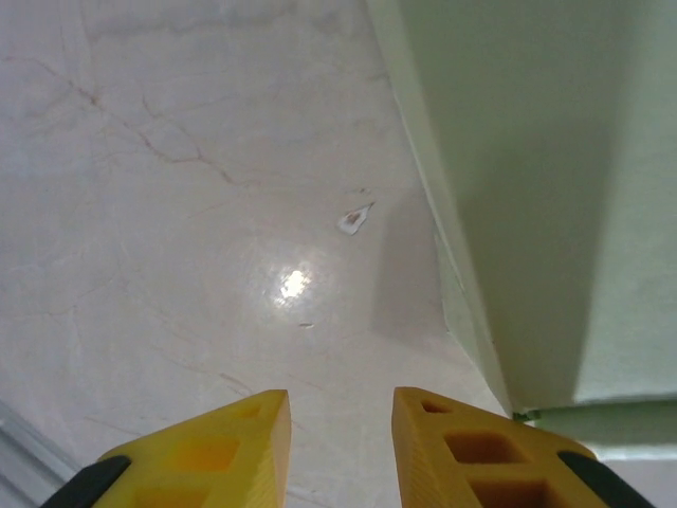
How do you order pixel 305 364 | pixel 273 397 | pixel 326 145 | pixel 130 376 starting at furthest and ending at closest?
pixel 130 376 > pixel 305 364 > pixel 326 145 > pixel 273 397

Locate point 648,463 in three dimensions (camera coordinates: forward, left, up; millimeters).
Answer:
(103, -79, -52)

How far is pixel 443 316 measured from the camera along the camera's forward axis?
110 mm

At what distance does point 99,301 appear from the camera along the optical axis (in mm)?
150

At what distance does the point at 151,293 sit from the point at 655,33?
14.9cm

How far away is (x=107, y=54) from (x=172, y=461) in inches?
4.50

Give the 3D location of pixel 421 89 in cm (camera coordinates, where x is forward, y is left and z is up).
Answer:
(9.6, -2.0, 3.9)

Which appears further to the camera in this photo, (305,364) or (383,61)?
(305,364)

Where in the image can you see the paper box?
(529,159)

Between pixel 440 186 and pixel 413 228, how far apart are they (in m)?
0.012

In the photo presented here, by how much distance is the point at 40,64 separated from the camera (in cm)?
12.9

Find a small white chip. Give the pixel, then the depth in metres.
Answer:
(354,219), 0.110 metres

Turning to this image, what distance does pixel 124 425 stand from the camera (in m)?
0.165

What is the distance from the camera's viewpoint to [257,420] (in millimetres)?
75

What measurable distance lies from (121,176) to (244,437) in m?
0.098

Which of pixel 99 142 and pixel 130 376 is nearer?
pixel 99 142

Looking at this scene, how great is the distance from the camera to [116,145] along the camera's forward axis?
0.128 meters

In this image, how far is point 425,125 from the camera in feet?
0.322

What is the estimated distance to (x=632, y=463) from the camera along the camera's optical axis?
0.105 meters
